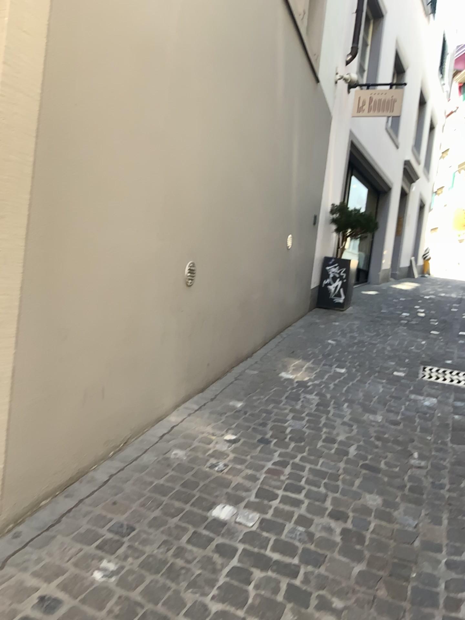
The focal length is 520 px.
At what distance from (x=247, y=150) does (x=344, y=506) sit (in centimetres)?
269

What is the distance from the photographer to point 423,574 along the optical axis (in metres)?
1.91

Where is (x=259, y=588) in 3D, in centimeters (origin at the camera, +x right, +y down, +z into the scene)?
(9, 95, 175)

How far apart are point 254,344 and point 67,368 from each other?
2768 millimetres

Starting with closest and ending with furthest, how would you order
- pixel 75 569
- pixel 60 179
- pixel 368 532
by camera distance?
pixel 75 569
pixel 60 179
pixel 368 532

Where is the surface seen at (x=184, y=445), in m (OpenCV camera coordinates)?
(-0.26, 0.72, 2.73)

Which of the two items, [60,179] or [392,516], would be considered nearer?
[60,179]

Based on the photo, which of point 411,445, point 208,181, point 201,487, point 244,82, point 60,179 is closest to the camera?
point 60,179

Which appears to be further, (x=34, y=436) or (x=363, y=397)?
(x=363, y=397)

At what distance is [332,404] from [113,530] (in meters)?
1.96

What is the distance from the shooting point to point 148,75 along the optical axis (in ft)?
7.93

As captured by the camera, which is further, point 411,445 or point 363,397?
point 363,397

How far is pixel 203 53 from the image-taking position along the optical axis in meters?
2.95

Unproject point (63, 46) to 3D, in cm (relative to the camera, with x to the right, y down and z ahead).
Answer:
(-62, -95, 187)

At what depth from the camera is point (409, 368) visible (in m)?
4.57

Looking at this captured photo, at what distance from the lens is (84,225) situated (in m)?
2.13

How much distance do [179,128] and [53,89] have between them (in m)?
1.01

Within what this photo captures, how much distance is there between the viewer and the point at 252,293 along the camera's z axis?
14.9 ft

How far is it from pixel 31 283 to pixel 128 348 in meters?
0.80

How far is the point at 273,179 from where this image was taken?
4824mm

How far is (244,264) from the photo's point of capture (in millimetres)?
4238

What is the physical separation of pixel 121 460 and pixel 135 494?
305 mm

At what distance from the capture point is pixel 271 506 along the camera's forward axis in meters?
2.24
